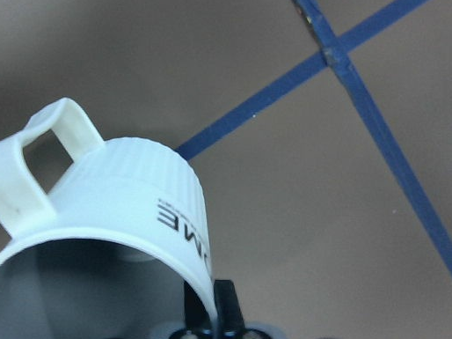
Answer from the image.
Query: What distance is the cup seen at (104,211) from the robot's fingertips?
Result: 6.2 cm.
